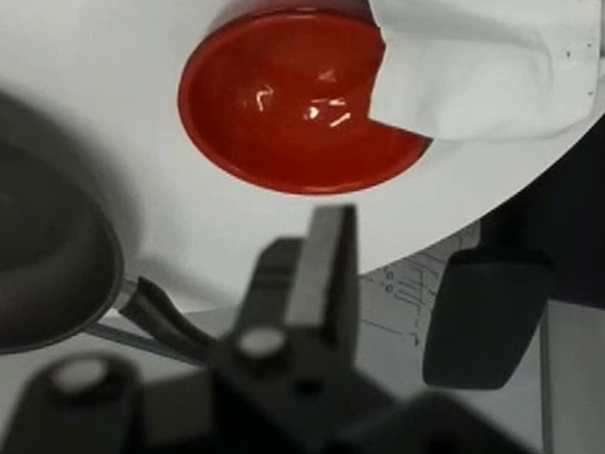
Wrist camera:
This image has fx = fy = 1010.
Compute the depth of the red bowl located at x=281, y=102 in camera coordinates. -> 28.0 inches
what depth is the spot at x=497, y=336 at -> 37.9 inches
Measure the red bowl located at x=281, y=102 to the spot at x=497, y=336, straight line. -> 14.7 inches
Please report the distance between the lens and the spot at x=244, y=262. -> 34.6 inches
